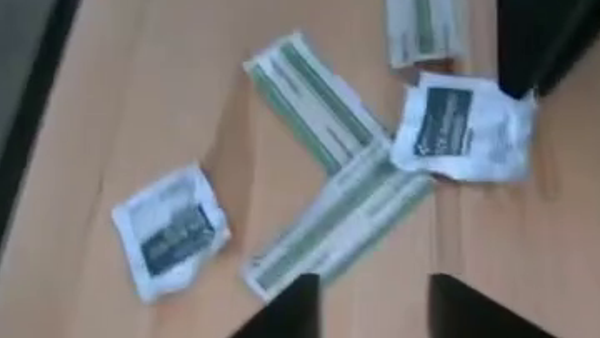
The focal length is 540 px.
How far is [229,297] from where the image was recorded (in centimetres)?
23.3

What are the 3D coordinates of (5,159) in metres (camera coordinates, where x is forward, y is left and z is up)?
(0.317, 0.168, 0.005)

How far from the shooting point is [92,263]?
0.264 m

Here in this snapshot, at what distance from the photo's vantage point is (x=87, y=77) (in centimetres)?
32.6

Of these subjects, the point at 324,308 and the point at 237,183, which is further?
the point at 237,183

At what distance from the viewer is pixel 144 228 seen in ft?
0.847

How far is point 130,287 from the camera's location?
251 mm

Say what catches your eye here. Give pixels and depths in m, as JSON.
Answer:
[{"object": "crumpled white square packet", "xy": [457, 127], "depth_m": 0.233}]

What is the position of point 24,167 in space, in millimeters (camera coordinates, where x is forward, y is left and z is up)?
(309, 153, 1)

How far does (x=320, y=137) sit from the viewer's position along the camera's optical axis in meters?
0.255

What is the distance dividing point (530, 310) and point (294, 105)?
143 mm

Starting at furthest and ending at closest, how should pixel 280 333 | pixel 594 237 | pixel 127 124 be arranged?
1. pixel 127 124
2. pixel 594 237
3. pixel 280 333

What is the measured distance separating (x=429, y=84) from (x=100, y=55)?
19.8 centimetres

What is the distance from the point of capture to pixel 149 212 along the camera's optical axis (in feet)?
0.858

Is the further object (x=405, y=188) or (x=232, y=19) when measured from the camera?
(x=232, y=19)

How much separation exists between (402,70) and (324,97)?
0.130ft

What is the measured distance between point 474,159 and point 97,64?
0.745 feet

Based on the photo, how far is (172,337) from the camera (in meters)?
0.233
